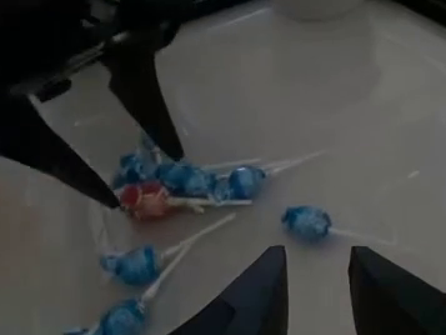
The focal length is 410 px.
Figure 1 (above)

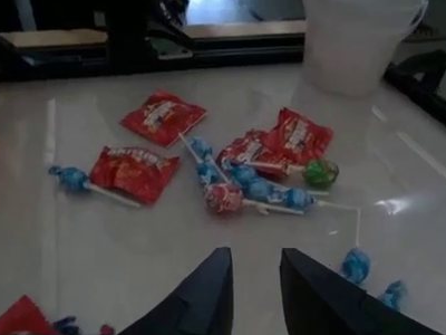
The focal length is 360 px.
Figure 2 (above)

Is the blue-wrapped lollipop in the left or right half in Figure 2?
left
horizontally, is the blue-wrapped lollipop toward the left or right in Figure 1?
right
